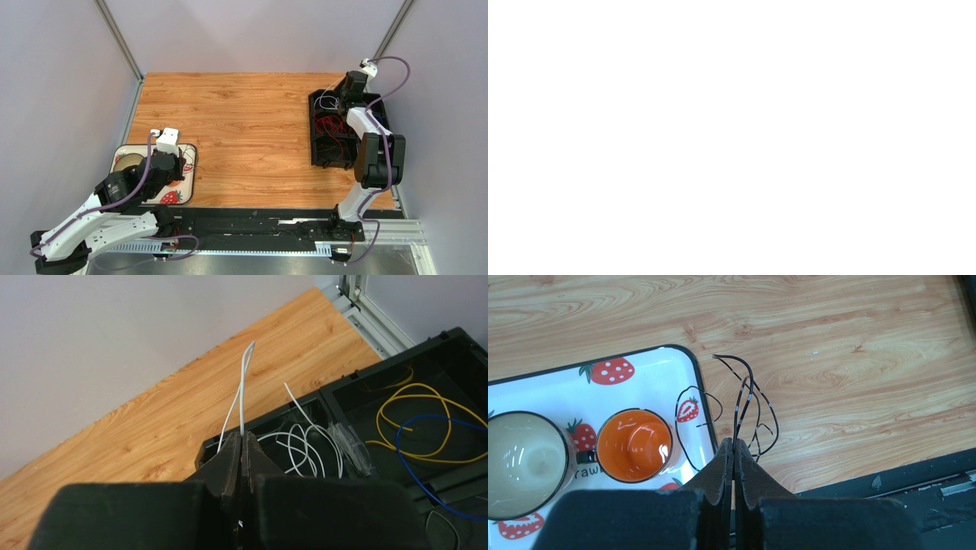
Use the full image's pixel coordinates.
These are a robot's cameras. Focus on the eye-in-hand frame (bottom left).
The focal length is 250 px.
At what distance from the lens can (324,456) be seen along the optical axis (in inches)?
11.73

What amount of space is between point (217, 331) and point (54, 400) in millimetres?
274

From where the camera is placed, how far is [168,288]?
0.992 feet

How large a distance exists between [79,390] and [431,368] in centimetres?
47.6

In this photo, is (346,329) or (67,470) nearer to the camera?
(346,329)

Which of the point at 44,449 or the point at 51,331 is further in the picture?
the point at 44,449

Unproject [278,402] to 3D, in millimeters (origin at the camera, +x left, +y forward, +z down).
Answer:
(-53, 344, -12)

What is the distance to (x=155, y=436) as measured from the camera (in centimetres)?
39.5

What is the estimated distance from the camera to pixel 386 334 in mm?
359

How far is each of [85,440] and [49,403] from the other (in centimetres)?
9.5

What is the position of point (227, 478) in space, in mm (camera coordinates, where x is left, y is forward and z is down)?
(4, 80, 22)

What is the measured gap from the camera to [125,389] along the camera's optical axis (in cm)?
41.6

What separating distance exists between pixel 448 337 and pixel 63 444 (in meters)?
0.595

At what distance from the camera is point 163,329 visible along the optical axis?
35.0cm

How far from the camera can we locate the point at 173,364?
1.352 feet

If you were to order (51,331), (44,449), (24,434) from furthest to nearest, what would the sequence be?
(44,449)
(24,434)
(51,331)

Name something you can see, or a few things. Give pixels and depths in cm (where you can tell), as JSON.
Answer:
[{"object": "white cable", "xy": [239, 392]}, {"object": "black compartment bin", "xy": [389, 361], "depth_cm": 23.7}]

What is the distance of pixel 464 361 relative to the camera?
0.260 meters
